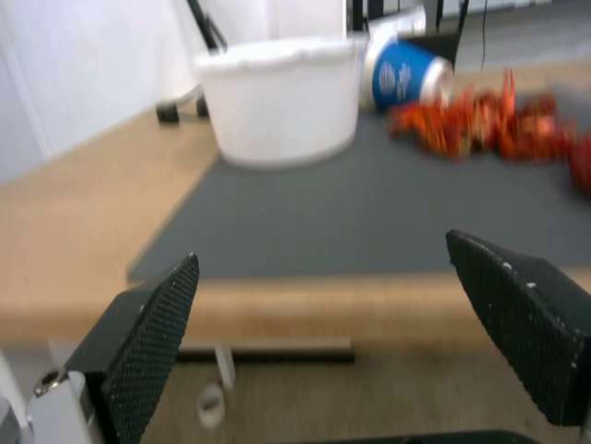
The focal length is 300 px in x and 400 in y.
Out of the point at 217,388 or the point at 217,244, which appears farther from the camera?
the point at 217,388

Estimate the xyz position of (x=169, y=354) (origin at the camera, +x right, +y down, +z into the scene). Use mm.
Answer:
(-40, 31, 95)

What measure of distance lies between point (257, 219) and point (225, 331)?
0.297 feet

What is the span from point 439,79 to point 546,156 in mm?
153

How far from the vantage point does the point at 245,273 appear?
0.21 metres

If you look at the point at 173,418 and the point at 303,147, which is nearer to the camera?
the point at 303,147

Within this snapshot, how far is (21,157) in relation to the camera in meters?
0.84

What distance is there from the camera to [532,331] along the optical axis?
0.249 feet

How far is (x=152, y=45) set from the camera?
759mm

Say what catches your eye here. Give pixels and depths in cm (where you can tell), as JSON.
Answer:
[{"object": "dark mat", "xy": [344, 222], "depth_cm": 24.2}, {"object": "table", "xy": [80, 210]}, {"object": "big white bowl", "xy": [284, 102], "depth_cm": 29.1}, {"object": "blue paper cup", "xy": [404, 74], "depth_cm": 41.6}]

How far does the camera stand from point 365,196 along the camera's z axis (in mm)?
272

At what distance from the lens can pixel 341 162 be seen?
338mm

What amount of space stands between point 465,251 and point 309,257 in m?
0.12

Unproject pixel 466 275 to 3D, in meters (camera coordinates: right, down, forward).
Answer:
(0.061, 0.014, 0.106)

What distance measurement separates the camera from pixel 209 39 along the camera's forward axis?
605mm

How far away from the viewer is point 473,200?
0.810 feet

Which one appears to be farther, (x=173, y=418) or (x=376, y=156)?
(x=173, y=418)

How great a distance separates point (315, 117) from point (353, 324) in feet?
0.59
